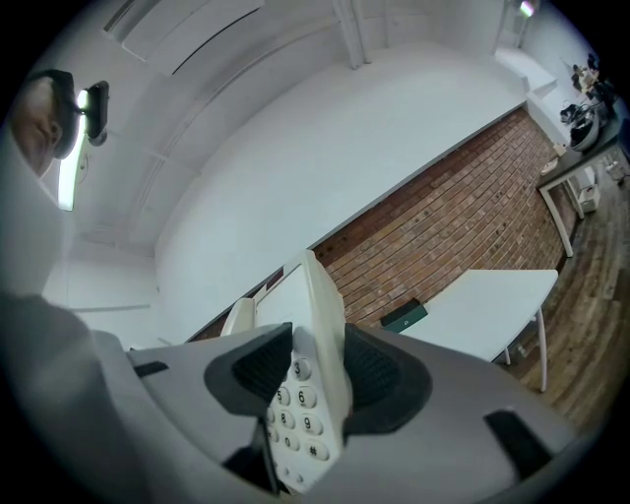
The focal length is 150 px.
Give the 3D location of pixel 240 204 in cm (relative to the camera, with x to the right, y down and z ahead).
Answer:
(-63.3, -40.3, 112.0)

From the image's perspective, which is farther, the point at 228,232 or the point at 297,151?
the point at 228,232

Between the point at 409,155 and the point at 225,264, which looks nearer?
the point at 409,155

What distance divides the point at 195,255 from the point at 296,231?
1179mm

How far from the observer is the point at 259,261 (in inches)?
39.50

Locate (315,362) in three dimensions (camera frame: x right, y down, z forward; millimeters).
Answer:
(-1, 71, 83)

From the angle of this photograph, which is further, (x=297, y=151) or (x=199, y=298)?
(x=199, y=298)

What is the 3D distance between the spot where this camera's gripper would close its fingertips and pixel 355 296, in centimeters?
88.0

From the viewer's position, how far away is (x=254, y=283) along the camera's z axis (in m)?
1.00

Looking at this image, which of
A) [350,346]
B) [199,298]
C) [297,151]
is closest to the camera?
[350,346]

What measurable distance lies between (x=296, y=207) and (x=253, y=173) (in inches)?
22.58

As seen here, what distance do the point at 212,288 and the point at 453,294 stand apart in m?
1.76

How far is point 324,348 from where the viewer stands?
0.284 feet

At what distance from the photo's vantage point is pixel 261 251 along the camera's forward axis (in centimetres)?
100.4

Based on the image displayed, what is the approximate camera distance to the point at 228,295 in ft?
3.53

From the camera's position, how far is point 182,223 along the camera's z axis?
144.3 centimetres

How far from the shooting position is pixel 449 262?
0.75 m

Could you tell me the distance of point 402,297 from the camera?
0.82 m

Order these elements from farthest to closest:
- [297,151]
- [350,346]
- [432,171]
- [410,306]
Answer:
[297,151] > [432,171] > [410,306] > [350,346]

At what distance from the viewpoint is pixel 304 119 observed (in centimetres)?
103.1

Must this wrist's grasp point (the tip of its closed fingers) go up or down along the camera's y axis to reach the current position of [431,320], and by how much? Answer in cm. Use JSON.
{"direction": "down", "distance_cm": 27.9}

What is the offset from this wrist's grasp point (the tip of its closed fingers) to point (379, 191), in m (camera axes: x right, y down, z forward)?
(0.368, -0.411, 0.687)

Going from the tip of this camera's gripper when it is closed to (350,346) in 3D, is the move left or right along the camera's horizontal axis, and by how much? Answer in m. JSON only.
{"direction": "right", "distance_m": 0.028}

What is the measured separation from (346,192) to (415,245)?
0.55 metres

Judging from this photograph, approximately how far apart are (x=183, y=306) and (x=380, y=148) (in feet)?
7.83

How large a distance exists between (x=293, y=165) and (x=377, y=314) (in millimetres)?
1175

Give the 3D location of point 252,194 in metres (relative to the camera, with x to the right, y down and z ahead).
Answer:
(-0.517, -0.468, 1.090)
